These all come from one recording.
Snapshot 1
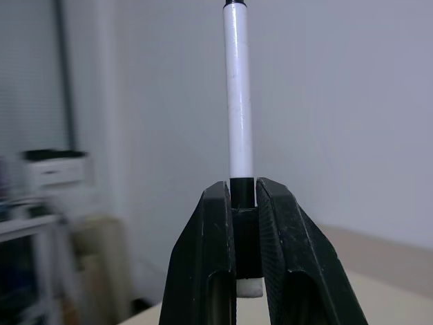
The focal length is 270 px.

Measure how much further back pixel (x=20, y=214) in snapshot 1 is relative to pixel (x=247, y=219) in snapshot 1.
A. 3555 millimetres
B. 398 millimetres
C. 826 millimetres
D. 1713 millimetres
C
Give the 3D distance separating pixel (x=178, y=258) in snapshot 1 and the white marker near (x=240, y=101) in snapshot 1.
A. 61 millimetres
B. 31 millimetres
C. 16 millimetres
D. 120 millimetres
A
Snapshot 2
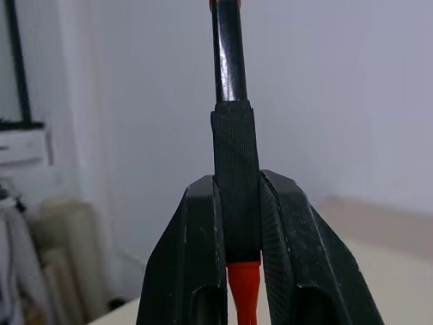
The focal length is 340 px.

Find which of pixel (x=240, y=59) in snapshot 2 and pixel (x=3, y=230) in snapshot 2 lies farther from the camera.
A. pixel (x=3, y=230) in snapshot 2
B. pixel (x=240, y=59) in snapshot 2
A
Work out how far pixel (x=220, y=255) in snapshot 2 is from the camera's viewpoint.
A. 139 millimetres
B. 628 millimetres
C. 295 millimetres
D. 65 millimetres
D
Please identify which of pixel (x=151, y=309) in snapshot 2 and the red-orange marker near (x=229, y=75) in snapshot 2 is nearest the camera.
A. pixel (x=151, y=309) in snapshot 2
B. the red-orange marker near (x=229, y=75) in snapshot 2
A
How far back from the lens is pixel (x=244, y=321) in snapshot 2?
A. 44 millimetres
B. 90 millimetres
B
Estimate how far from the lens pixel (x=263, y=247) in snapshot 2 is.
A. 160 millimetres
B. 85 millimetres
B
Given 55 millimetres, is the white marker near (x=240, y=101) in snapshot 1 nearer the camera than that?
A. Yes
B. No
B
